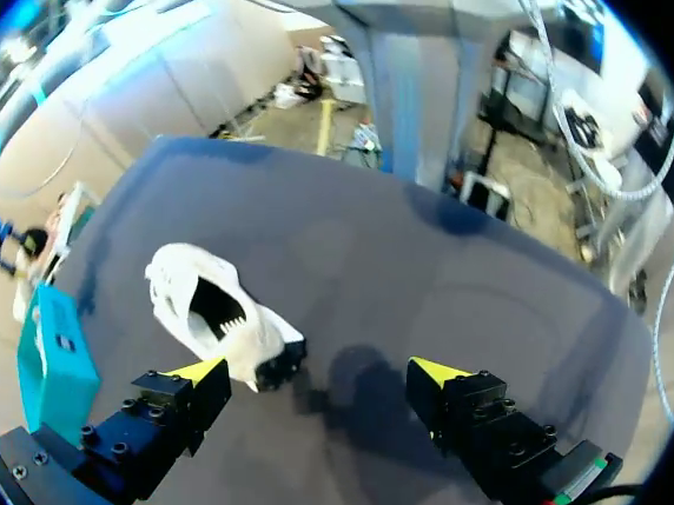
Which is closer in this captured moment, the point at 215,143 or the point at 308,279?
the point at 308,279

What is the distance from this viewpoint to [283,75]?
7.502ft

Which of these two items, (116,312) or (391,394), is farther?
(116,312)

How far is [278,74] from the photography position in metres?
2.223

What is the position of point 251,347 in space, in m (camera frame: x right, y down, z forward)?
(-0.073, 0.082, 0.195)

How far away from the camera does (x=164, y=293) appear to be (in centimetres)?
24.3

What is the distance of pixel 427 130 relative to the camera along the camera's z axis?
58.8cm

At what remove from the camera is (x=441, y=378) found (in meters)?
0.083

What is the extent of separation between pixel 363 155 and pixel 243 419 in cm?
111.6

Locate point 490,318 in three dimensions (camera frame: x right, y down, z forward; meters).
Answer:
(0.199, 0.081, 0.268)

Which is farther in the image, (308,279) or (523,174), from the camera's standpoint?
(523,174)

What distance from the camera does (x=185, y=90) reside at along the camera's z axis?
149.7cm

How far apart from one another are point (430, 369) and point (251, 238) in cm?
35.0

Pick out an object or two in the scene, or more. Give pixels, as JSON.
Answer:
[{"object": "shoe", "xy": [211, 313]}]

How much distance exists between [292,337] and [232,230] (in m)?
0.227

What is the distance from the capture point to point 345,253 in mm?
345

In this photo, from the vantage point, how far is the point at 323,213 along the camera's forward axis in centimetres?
38.7

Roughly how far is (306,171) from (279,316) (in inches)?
10.62
